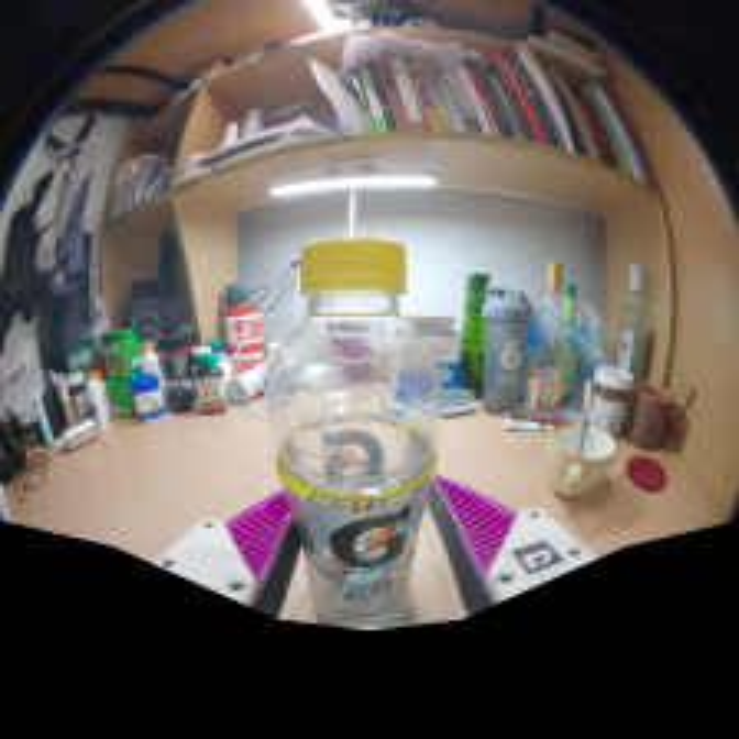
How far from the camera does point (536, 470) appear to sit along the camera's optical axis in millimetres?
317

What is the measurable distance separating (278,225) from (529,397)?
2.602 feet

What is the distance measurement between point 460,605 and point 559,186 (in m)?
0.694

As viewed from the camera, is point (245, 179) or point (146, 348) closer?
point (245, 179)

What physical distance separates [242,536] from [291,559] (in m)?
0.028

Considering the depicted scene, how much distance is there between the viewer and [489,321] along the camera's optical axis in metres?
0.464

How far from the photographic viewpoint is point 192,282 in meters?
0.545

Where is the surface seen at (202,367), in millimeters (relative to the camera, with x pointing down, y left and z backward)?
(0, 311, -467)

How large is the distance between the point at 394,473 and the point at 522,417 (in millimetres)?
468

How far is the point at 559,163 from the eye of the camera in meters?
0.301

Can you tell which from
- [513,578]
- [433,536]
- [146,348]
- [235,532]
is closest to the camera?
[513,578]

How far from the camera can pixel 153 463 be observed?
0.995 ft

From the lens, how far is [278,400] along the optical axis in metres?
0.095

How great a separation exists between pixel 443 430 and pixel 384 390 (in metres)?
0.390

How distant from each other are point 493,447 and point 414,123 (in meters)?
0.527

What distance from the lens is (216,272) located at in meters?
0.619

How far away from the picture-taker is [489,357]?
48.3 centimetres

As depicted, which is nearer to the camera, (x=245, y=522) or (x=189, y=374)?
(x=245, y=522)

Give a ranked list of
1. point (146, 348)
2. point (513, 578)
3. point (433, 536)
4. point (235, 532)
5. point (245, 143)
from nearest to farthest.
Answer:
point (513, 578) < point (235, 532) < point (433, 536) < point (245, 143) < point (146, 348)

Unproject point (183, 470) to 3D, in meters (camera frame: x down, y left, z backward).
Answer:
(0.136, 0.251, -0.305)

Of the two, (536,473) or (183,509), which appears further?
(536,473)

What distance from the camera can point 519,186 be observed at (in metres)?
0.477

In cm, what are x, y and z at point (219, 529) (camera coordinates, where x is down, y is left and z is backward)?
(6.1, 5.7, -8.4)
